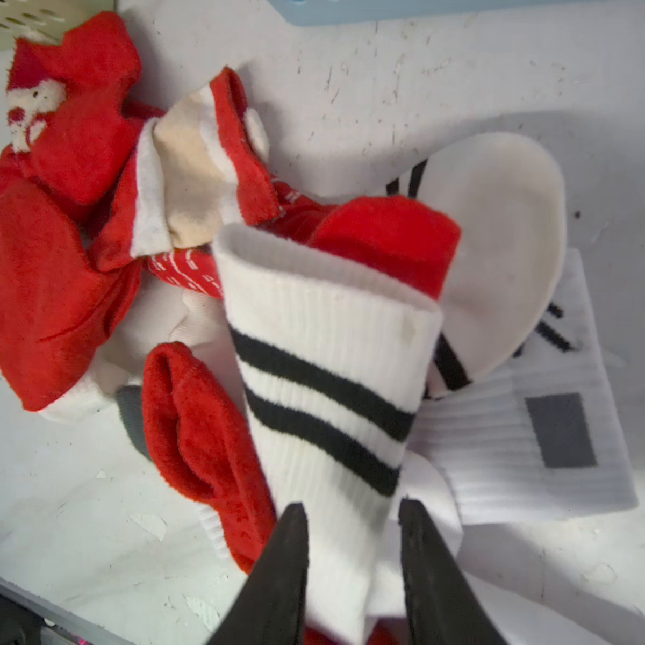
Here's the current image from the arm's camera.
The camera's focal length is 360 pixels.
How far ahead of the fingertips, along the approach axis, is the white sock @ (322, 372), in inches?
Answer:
0.5 in.
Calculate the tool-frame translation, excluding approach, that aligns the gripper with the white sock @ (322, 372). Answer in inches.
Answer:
0.3 in left, then 1.4 in up.
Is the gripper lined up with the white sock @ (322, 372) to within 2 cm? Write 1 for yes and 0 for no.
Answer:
0
